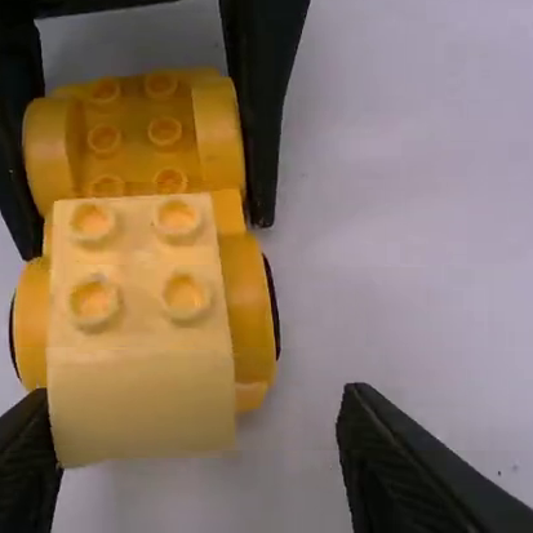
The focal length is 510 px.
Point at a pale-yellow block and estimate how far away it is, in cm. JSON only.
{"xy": [140, 349], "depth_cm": 9.1}
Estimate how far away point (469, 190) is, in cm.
15.0
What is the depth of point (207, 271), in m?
0.100
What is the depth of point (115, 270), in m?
0.100
